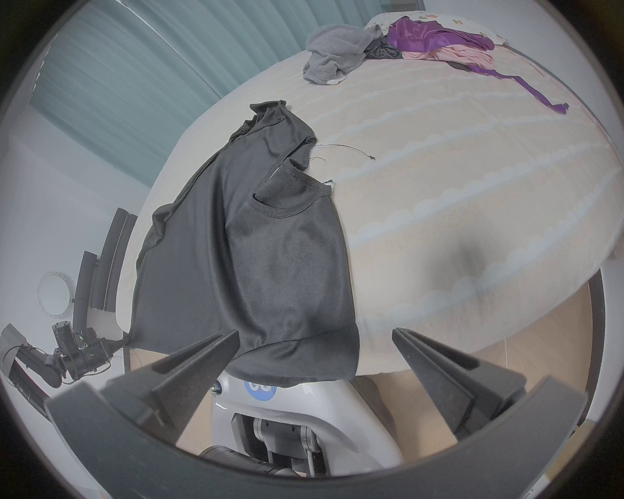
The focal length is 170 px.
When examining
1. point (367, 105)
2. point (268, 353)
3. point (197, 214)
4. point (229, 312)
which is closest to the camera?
point (268, 353)

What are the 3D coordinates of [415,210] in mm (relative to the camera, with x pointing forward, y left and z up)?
(136, -94, 36)

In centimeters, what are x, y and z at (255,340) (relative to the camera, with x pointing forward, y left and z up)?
(15.1, 5.6, -9.1)

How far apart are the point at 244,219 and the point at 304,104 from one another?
0.896 ft

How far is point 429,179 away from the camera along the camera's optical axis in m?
0.138

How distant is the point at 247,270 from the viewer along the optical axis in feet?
0.591

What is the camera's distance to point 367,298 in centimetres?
13.2

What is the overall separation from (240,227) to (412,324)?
0.707ft

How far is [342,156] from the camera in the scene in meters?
0.190

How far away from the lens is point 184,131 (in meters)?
1.233

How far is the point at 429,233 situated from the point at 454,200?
0.045 metres

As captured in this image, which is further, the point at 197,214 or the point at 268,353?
the point at 197,214

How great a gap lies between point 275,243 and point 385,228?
0.111 metres

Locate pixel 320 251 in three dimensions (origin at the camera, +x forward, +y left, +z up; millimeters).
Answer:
(156, -9, -2)

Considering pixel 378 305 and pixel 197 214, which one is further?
pixel 197 214

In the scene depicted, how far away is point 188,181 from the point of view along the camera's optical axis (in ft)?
1.191

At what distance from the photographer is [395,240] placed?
137mm

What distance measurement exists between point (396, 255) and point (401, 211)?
0.138 feet

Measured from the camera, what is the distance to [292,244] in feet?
0.552

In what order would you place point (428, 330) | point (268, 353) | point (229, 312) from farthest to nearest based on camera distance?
point (229, 312) > point (268, 353) > point (428, 330)

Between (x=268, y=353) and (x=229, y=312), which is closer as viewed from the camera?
(x=268, y=353)

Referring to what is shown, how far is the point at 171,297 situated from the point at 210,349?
0.275 m

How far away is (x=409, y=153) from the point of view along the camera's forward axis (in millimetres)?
155
